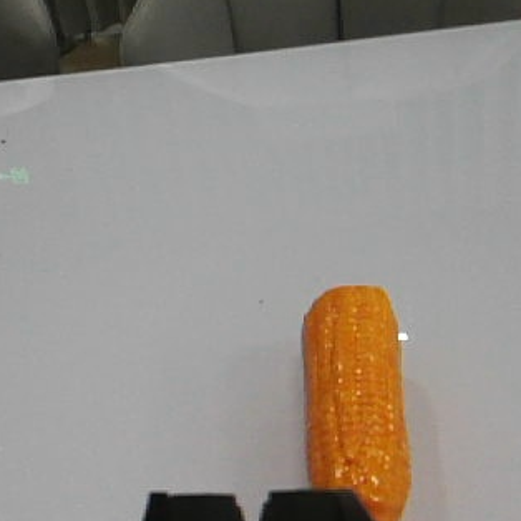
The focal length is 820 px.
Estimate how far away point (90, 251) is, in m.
0.529
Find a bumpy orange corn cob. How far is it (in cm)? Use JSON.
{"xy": [357, 430], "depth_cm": 30.2}
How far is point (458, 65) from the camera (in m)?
0.718
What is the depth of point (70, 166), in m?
0.652
